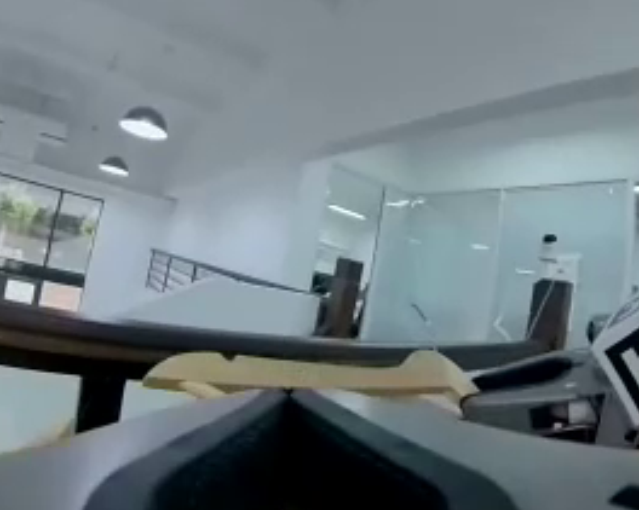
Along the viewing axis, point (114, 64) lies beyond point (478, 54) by 2.26 m.
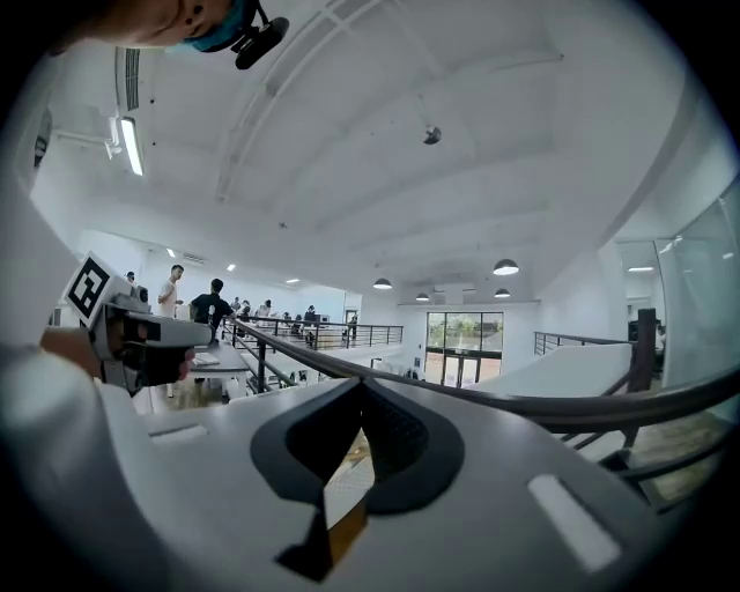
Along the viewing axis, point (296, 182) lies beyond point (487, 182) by 0.50 m.
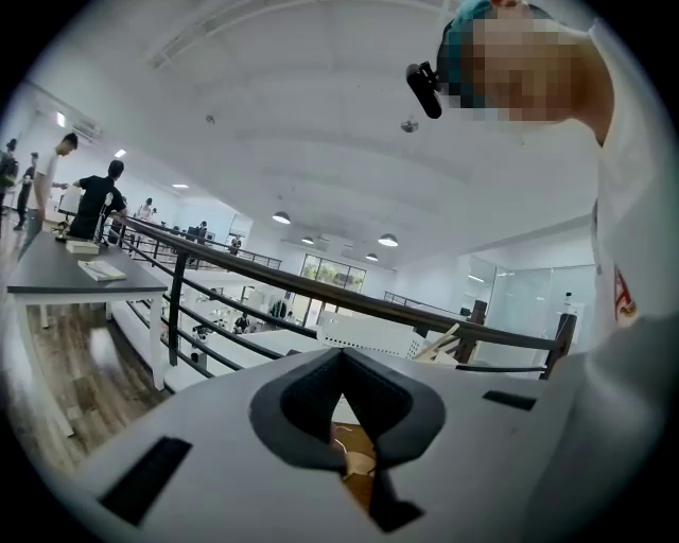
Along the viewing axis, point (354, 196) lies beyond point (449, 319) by 3.87 m.
